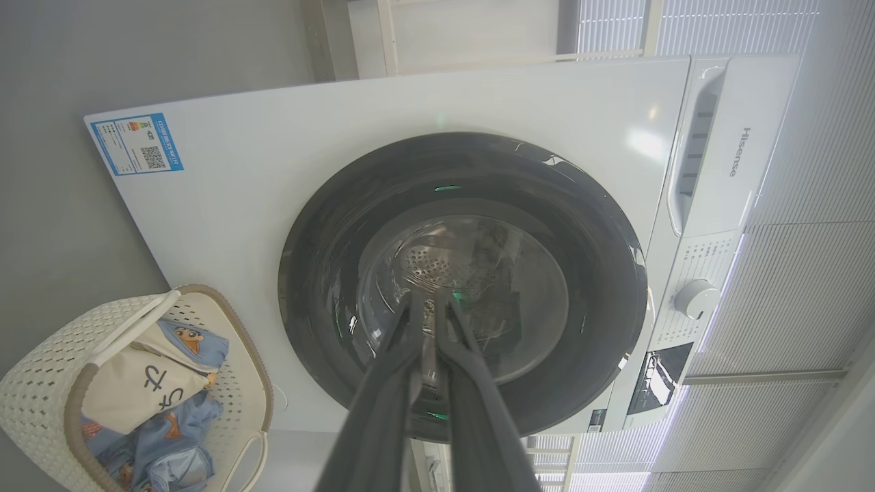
Would turning the camera left swing it away from or toward the knob?
Answer: away from
To slide the knob away from the centre of the photo, which side of it should I push, right or left?
Answer: left
